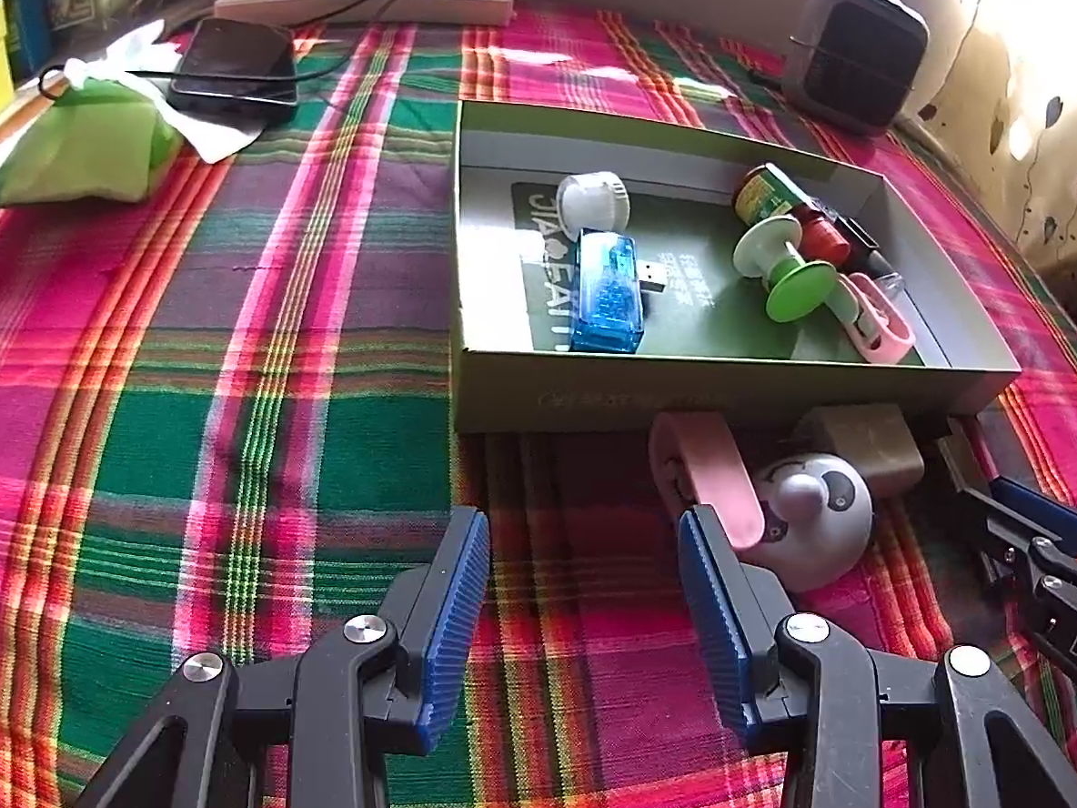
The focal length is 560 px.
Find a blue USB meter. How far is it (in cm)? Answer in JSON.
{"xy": [608, 294], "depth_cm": 18.1}
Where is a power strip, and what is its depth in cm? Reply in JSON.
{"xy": [275, 2], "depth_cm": 31.8}
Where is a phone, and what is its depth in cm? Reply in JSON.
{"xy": [225, 47], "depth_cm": 24.6}
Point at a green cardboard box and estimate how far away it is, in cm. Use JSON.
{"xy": [684, 216], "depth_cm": 25.2}
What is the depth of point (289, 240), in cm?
19.1
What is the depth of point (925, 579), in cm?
16.0
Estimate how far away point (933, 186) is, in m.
0.410
